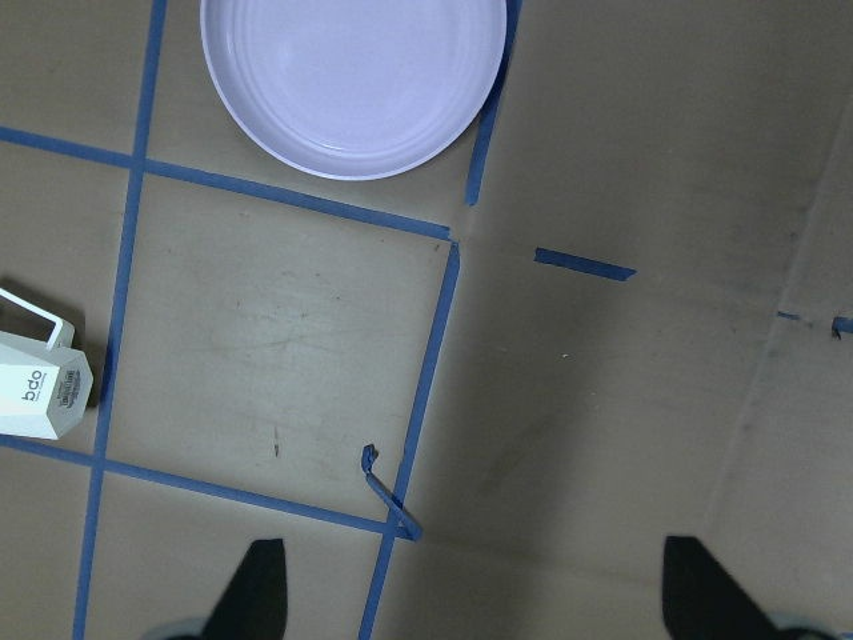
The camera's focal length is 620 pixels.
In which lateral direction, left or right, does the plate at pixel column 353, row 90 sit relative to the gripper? left
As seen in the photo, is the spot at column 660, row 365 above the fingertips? yes
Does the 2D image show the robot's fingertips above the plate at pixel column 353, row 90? no
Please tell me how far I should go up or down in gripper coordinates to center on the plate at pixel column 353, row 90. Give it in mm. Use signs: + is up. 189
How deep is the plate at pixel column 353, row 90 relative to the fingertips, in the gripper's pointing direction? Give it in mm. 287
